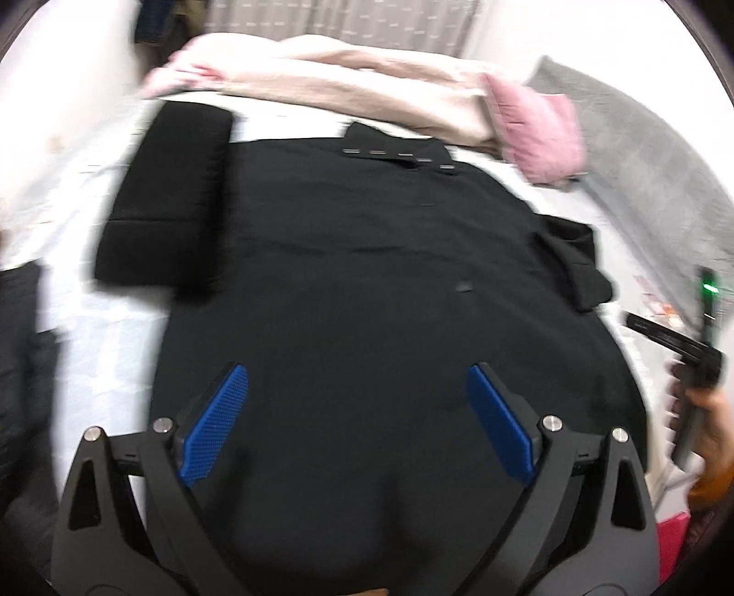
depth of the surface at 405,397	0.22 m
the surface at 366,222–the surface at 241,480 distance	0.29 m
camera-nearest of the surface at 264,515 and the surface at 470,74	the surface at 264,515
